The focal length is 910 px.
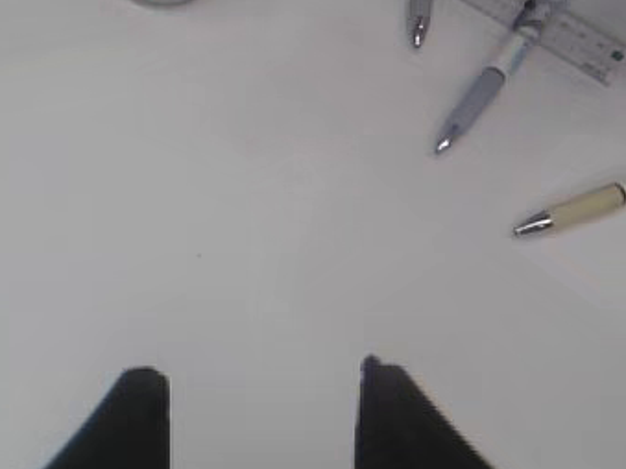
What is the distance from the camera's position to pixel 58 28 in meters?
0.439

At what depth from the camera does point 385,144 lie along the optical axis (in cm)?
43.7

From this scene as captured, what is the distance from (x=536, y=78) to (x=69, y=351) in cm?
26.4

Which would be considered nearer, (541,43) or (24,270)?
(24,270)

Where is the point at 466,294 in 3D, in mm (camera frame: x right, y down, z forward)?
(68, 26, 412)

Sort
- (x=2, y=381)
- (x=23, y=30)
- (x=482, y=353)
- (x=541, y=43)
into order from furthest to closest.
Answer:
(x=541, y=43), (x=23, y=30), (x=482, y=353), (x=2, y=381)

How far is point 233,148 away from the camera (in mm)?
426

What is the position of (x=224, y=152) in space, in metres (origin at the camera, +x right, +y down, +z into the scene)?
(-0.042, -0.039, 0.424)

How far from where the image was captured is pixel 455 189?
0.432 m

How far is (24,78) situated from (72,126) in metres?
0.035

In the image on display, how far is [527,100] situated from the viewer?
0.458 m

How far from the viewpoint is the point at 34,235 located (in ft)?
1.295

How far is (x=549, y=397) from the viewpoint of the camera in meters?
0.398

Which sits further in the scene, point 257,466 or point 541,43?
point 541,43

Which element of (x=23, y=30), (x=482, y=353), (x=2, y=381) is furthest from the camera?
(x=23, y=30)

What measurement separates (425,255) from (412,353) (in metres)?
0.047

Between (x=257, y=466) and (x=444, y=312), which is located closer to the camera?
(x=257, y=466)

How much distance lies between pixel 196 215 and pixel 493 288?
137 millimetres

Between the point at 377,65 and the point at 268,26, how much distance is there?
5.8 centimetres

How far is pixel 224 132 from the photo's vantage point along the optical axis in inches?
16.87

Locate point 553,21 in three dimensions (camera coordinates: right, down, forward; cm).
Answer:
(12.4, -11.1, 47.9)

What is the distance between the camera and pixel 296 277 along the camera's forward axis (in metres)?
0.404

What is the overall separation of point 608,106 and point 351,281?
16.4 centimetres
